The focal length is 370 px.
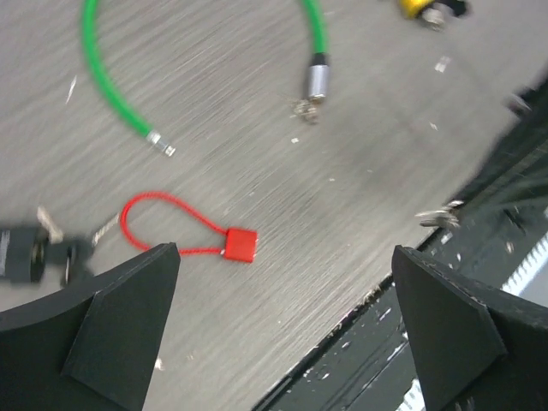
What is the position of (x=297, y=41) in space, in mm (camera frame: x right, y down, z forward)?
(29, -199, 447)

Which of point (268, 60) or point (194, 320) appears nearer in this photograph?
point (194, 320)

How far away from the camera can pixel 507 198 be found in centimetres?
20.7

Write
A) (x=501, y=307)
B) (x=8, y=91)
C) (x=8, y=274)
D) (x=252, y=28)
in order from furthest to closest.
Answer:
(x=252, y=28) > (x=8, y=91) > (x=8, y=274) > (x=501, y=307)

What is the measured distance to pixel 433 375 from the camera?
106 millimetres

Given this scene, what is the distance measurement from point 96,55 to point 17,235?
0.641ft

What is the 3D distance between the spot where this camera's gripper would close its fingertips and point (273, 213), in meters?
0.26

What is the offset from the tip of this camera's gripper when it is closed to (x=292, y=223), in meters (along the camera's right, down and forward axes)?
(0.017, 0.001, 0.266)

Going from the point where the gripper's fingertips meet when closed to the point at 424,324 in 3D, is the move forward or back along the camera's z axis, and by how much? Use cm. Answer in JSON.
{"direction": "back", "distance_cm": 3.7}

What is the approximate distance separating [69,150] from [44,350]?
1.185 ft

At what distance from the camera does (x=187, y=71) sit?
1.365 feet

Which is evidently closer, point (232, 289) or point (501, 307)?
point (501, 307)

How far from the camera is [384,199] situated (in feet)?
1.44

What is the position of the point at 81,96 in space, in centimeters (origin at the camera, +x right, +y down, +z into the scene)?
(-19.9, -11.3, 39.1)

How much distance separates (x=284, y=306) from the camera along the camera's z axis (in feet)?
1.31

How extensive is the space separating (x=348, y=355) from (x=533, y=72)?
1.561 feet

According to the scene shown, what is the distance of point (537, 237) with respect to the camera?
0.47m

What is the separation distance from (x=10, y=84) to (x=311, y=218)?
338 mm

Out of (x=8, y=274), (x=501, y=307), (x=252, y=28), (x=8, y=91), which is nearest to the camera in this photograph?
(x=501, y=307)

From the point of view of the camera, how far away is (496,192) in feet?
0.65

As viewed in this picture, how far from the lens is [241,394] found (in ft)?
1.25

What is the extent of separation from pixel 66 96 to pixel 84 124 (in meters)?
0.04

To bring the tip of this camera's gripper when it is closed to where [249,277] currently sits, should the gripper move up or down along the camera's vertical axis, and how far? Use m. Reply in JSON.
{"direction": "down", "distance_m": 0.059}

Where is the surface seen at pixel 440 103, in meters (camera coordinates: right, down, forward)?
(0.219, -0.134, 0.475)

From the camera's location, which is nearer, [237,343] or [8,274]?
[8,274]

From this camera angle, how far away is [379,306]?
0.42 meters
